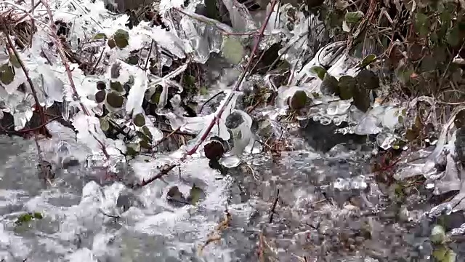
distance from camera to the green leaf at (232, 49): 1.7 meters
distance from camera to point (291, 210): 1.7 meters
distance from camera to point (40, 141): 1.9 meters
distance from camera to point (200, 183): 1.8 meters
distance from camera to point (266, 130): 1.7 meters
